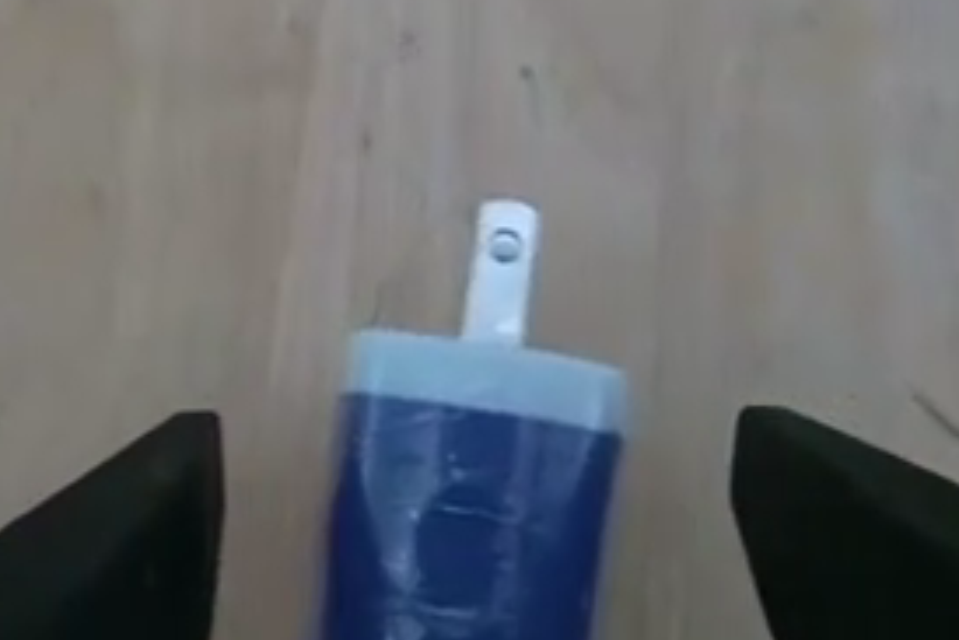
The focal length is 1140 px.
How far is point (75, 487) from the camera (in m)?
0.09
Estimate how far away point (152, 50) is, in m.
0.15
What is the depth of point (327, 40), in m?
0.15
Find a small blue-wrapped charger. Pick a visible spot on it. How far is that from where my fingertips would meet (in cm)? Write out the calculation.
Where the fingertips would meet: at (474, 449), depth ≈ 11.0 cm
Small blue-wrapped charger: at (481, 417), depth ≈ 10.4 cm
Ahead = object depth - fingertip depth = 10.4 - 11.0 = -0.6 cm
Right of the fingertips ≈ 0.0 cm
Down from the fingertips ≈ -0.4 cm
Total distance = √(ahead² + right² + down²) = √((-0.6)² + 0.0² + (-0.4)²) = 0.7 cm
